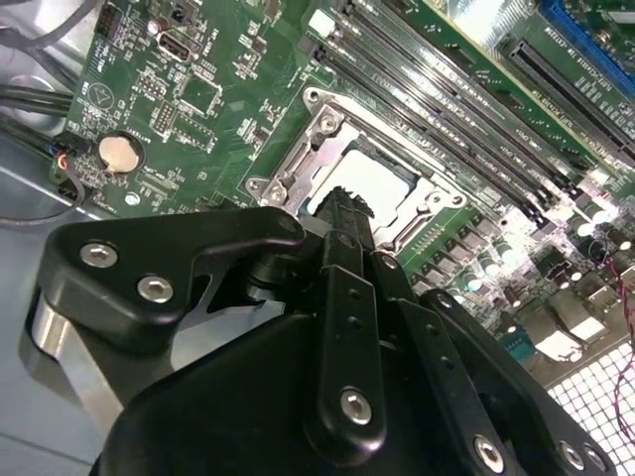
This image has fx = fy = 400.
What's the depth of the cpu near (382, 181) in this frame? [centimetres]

Around 19.9 cm.

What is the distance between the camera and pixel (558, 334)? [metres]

Estimated at 0.223 m.

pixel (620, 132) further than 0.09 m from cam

yes

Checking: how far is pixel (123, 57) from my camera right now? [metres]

Looks like 0.179 m.

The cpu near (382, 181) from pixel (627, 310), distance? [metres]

They're about 0.141 m apart.

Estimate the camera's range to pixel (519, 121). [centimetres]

Roughly 18.5 cm from the viewpoint.

